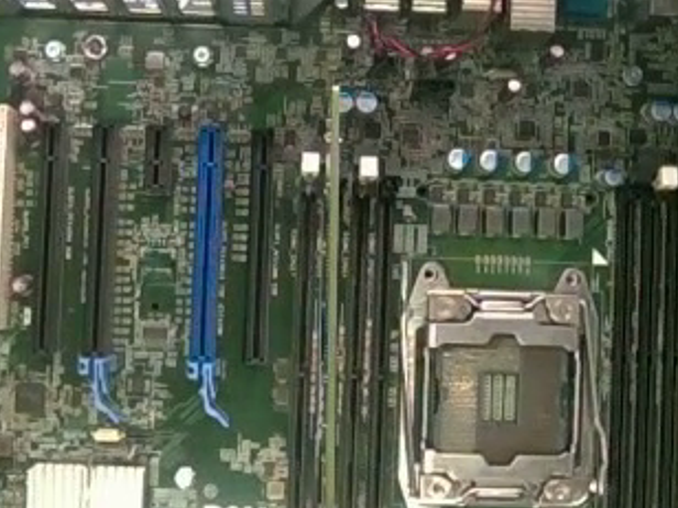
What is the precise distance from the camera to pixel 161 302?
13.23 inches

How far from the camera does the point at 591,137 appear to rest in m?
0.349

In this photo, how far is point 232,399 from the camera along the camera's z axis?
337 mm

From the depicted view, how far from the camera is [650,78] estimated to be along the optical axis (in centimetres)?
35.2

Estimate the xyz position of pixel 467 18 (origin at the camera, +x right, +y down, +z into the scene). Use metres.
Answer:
(0.048, -0.088, 0.327)

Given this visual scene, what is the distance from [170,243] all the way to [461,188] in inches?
4.57

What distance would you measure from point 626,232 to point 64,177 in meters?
0.221

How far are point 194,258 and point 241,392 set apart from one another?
0.182 feet

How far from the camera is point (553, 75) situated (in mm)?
349

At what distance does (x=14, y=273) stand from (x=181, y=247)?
0.217 ft

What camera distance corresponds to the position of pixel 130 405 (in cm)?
33.4

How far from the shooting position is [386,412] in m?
0.340

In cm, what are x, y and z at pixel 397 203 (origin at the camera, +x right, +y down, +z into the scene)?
(2.2, -2.0, 34.3)

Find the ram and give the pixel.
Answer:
(331, 324)

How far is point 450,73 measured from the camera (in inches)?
13.61
